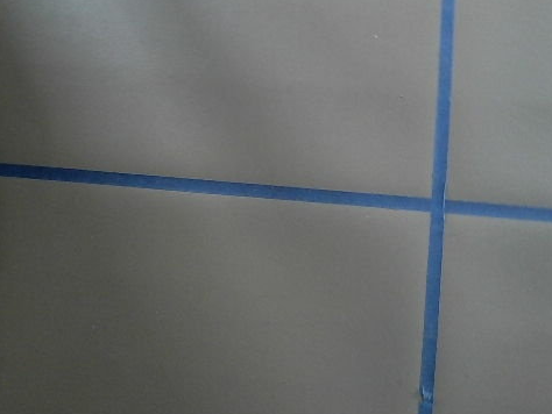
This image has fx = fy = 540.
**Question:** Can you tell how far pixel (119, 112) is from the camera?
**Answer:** I'd say 0.398 metres.

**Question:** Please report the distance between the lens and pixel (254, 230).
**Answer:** It's about 0.390 metres away.

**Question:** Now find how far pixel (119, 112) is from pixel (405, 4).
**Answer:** Straight line: 0.228 metres.

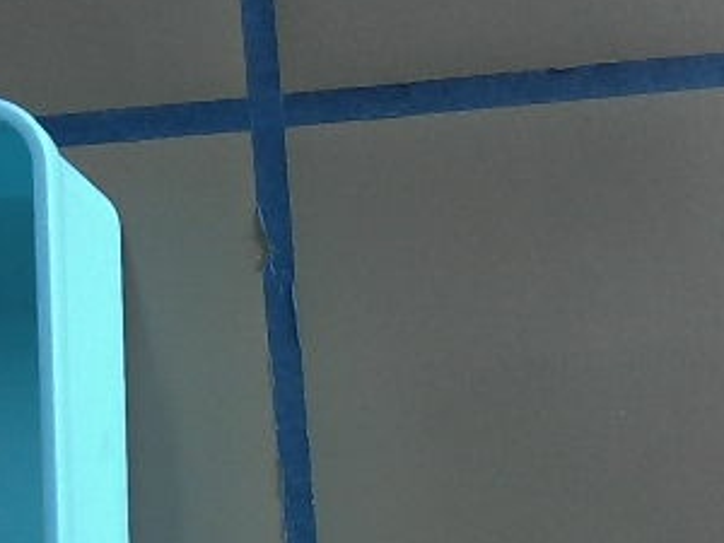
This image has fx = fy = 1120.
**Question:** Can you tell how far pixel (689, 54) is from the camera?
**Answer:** I'd say 0.347 metres.

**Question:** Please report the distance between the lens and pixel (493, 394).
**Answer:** It's about 0.344 metres away.

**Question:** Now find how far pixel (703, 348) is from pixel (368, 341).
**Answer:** Straight line: 0.103 metres.

